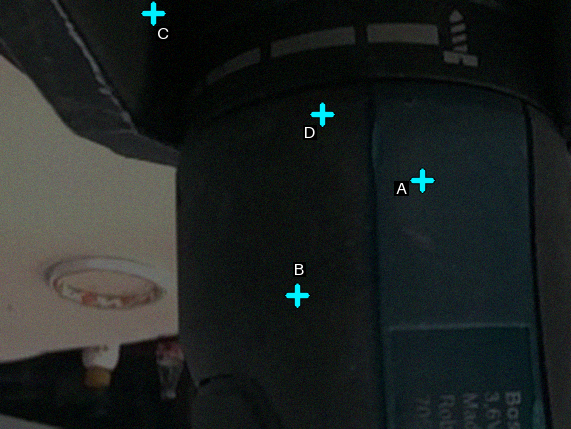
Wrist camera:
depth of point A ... 0.069 m.
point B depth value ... 0.069 m.
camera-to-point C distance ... 0.083 m.
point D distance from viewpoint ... 0.071 m.
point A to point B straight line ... 0.014 m.
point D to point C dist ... 0.022 m.
